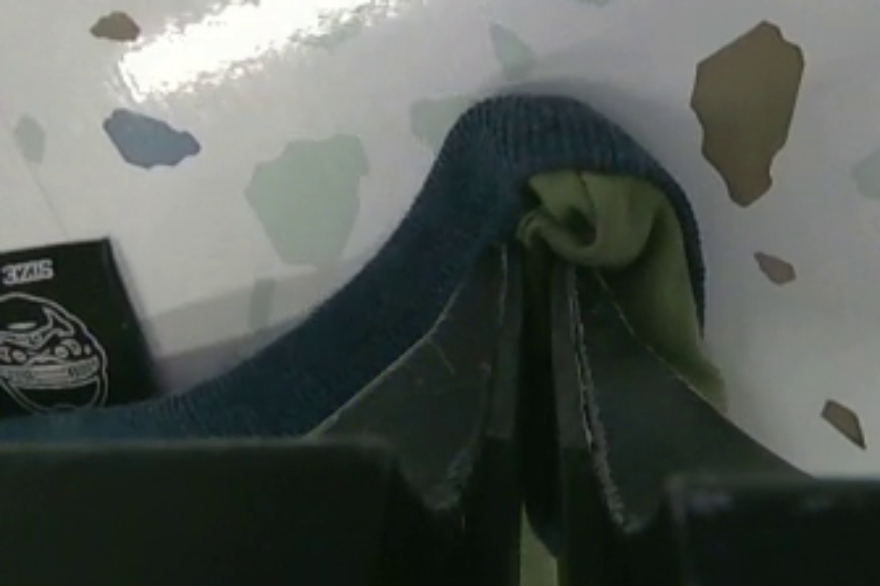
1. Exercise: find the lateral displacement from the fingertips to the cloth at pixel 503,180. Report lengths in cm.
0.5 to the left
